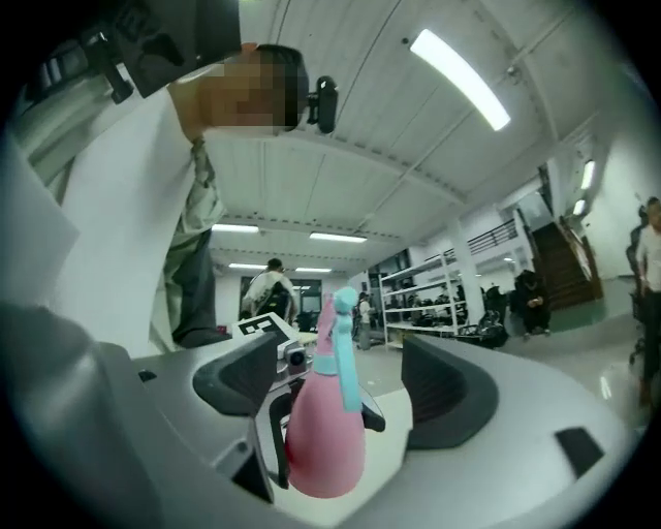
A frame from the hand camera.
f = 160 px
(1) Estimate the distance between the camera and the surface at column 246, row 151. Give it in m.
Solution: Approx. 1.49 m.
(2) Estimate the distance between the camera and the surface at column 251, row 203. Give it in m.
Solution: Approx. 2.42 m.
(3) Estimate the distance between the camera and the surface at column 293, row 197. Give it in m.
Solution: Approx. 2.41 m.
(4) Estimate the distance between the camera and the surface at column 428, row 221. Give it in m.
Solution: Approx. 3.08 m.
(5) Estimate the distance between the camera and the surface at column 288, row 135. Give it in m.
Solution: Approx. 1.34 m.
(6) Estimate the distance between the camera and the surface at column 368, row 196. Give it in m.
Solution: Approx. 2.46 m.
